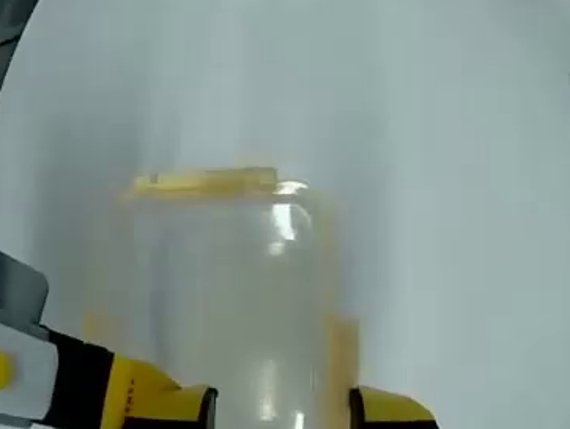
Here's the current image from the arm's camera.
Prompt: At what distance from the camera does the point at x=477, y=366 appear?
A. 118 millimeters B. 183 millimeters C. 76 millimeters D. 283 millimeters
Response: B.

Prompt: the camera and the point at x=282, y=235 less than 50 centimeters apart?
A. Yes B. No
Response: A.

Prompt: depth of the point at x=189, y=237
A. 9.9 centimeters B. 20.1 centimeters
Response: B.

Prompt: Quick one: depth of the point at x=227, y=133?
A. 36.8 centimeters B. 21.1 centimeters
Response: B.

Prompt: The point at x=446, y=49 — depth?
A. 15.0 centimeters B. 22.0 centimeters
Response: B.

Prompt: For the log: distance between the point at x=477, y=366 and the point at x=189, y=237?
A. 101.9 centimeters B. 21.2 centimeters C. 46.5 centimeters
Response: B.

